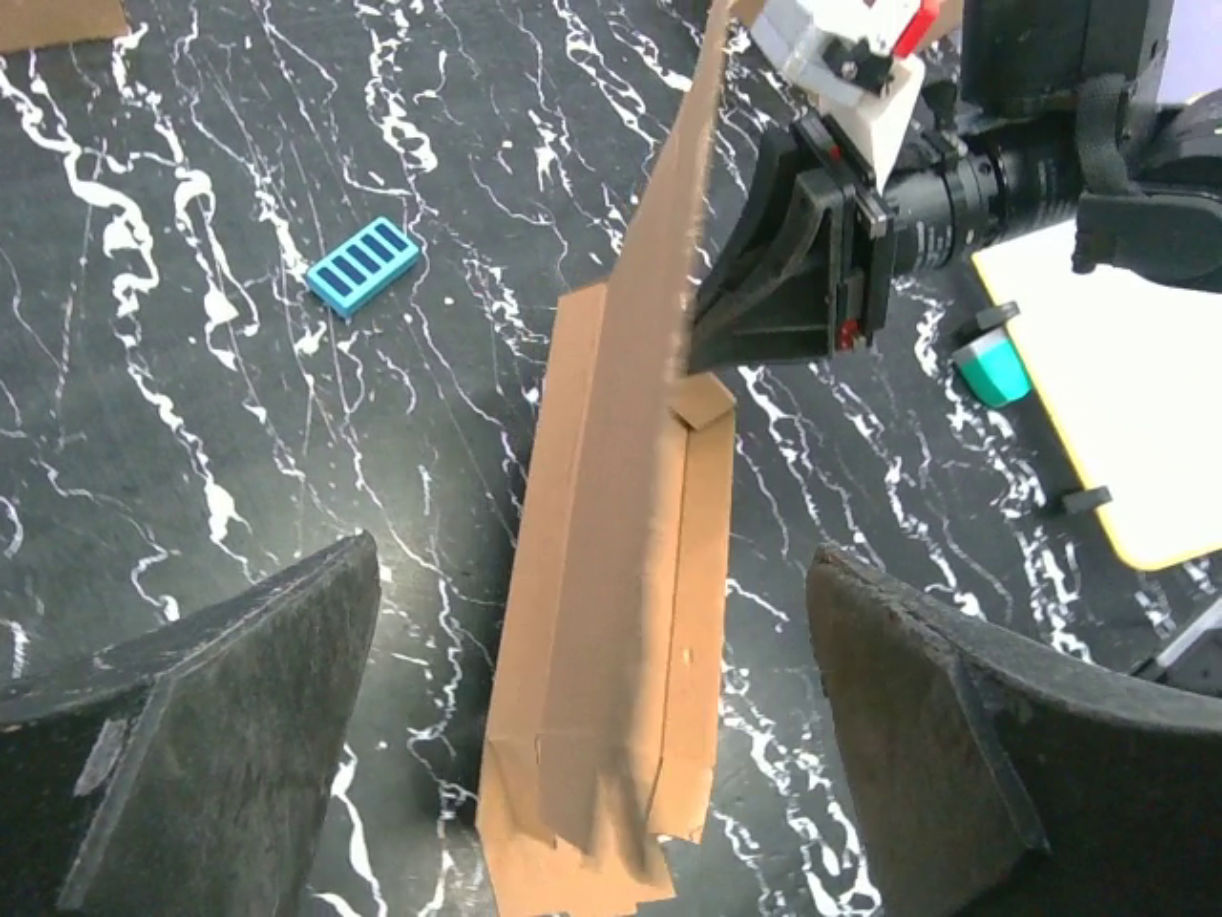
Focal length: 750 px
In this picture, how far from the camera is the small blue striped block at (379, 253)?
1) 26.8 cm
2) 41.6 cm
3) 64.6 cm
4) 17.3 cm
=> 2
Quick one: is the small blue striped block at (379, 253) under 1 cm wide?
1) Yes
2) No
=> 2
